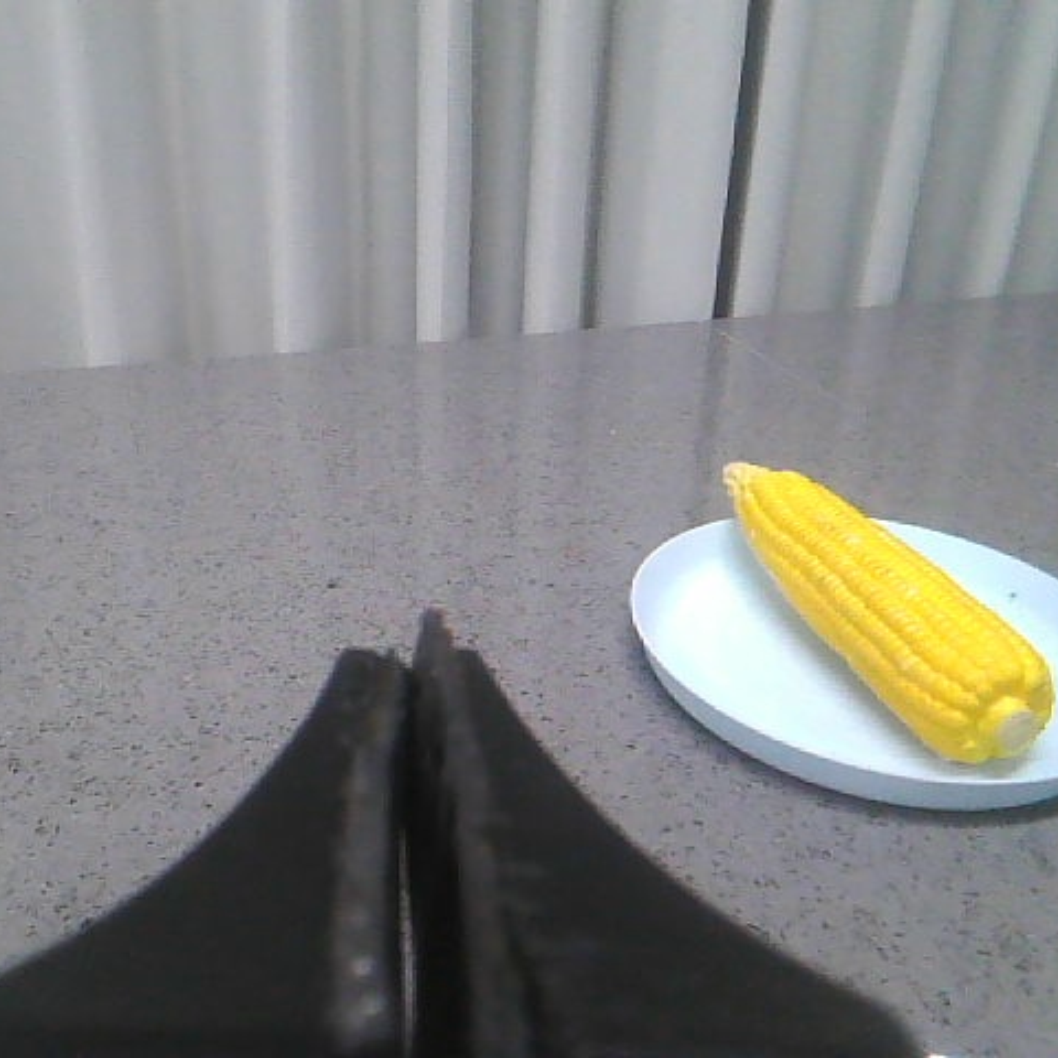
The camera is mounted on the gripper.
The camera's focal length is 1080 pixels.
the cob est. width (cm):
4.8
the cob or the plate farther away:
plate
